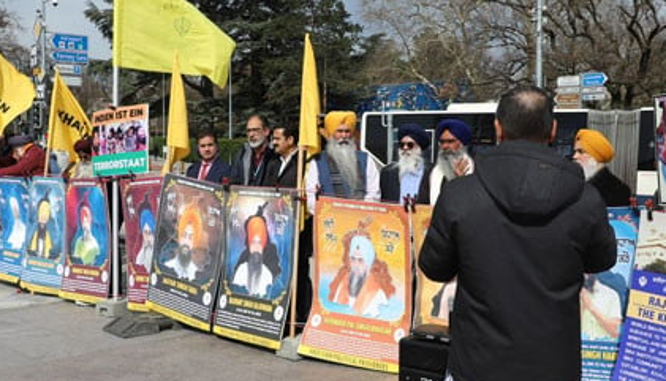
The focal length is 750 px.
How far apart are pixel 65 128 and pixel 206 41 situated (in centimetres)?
245

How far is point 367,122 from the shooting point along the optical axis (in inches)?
995

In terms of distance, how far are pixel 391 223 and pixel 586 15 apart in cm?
3025

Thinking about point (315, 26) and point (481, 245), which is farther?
point (315, 26)

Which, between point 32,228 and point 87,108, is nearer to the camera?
point 32,228

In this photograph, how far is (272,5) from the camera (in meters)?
43.1

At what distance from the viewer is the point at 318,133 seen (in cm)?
664

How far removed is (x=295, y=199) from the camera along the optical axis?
6.28 metres

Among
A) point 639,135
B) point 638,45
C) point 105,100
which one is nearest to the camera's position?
point 639,135

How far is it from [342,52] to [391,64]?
7.46m

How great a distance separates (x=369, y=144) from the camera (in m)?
24.9

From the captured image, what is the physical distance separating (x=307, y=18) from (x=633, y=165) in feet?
80.1

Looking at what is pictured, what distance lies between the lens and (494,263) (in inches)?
99.9

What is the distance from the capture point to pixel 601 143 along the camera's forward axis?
5.18 meters

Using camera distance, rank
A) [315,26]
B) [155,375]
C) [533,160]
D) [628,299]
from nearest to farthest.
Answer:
[533,160], [628,299], [155,375], [315,26]

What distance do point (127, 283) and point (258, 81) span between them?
35732 mm

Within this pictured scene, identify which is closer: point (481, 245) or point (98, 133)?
point (481, 245)

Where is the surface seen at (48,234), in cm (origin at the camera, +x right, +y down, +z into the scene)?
(-330, 52, 876)

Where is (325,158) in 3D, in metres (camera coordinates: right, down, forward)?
(-0.07, -0.27, 6.60)

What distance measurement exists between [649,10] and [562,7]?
348 cm

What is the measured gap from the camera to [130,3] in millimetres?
7547

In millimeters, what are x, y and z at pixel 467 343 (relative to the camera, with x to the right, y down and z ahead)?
(477, 545, 2639)

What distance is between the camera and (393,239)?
5.72m
